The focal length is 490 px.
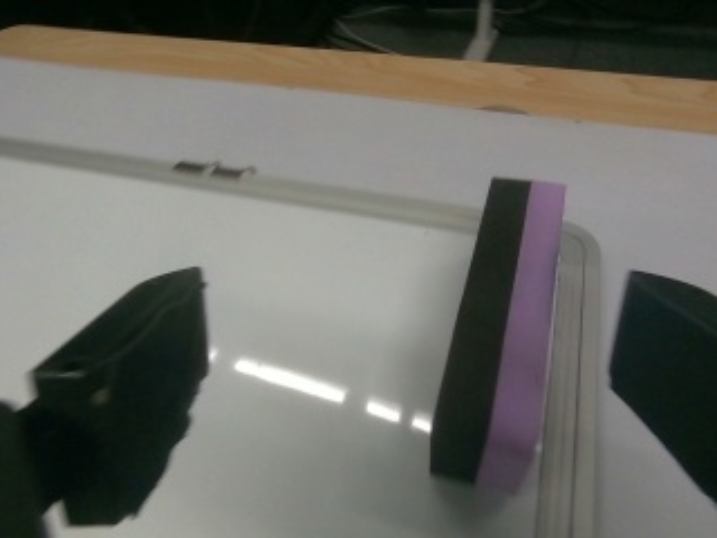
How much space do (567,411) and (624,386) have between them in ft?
0.320

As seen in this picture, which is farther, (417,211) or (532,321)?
(417,211)

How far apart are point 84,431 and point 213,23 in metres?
1.802

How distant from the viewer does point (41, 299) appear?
23.9cm

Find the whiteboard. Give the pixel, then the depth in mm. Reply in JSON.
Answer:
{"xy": [54, 245], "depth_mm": 262}

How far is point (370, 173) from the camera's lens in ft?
0.950

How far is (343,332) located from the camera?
0.695 feet

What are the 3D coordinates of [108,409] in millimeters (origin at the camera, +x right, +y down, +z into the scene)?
(-31, 18, 61)

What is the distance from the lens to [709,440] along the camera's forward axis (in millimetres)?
72

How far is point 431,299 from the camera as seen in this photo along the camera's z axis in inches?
8.59

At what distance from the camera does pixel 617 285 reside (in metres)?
0.223

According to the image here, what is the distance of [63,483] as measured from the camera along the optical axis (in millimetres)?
63

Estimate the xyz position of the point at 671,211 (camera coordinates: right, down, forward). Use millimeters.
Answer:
(162, -30, 251)

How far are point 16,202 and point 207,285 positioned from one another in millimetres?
149

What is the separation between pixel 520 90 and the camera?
37.0 cm

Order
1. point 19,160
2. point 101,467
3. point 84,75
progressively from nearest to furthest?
point 101,467
point 19,160
point 84,75

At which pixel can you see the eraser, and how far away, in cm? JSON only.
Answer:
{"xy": [503, 337], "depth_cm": 14.5}

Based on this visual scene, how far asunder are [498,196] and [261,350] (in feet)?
0.382

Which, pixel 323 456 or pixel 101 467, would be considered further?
pixel 323 456
